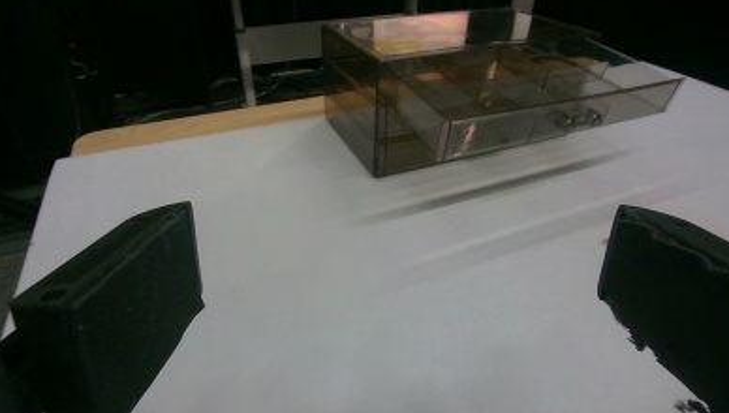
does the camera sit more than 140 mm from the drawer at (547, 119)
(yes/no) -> Yes.
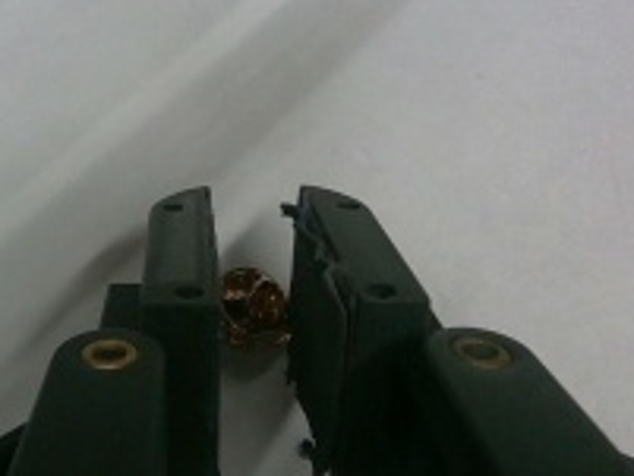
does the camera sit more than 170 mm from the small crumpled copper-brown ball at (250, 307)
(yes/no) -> No.
